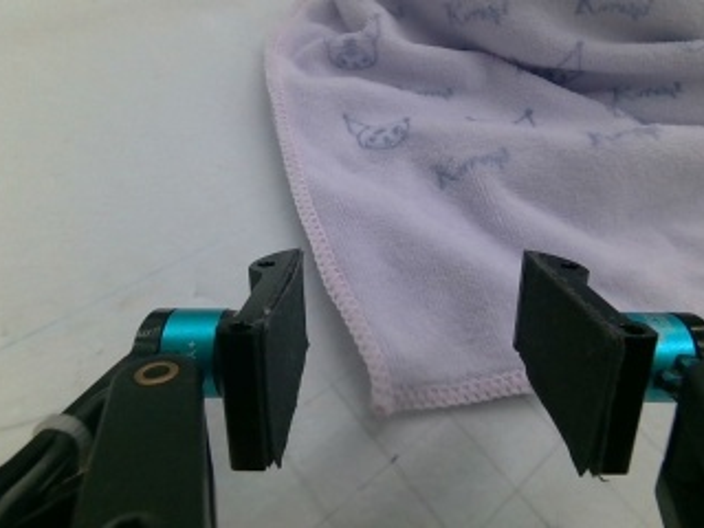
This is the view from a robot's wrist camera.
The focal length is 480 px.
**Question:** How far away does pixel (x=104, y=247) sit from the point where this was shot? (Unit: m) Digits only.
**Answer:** 0.143

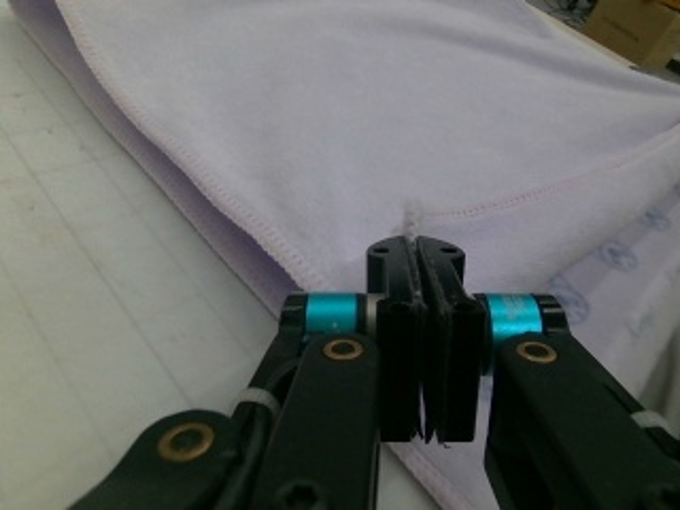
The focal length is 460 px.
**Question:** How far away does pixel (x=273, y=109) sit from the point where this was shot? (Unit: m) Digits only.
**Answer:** 0.202

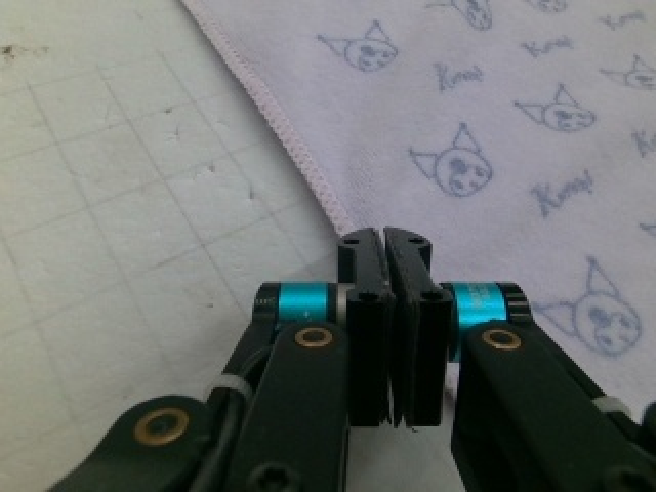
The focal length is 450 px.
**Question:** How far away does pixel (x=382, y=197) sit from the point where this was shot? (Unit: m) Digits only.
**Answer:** 0.133

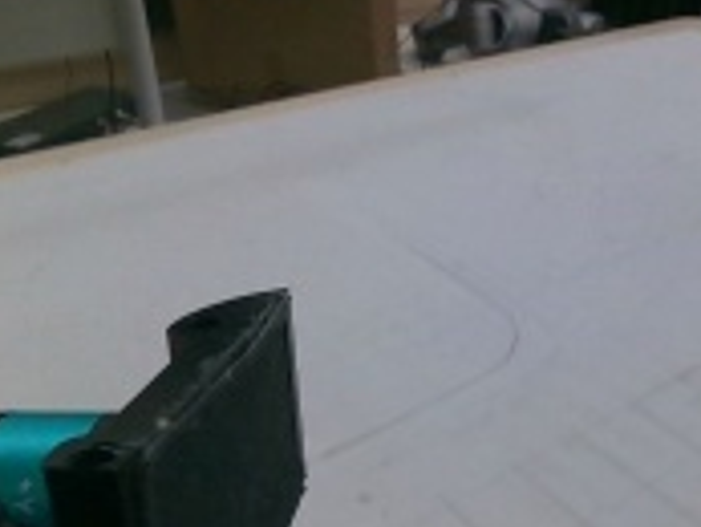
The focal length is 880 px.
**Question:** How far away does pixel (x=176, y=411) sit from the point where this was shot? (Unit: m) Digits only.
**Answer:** 0.076

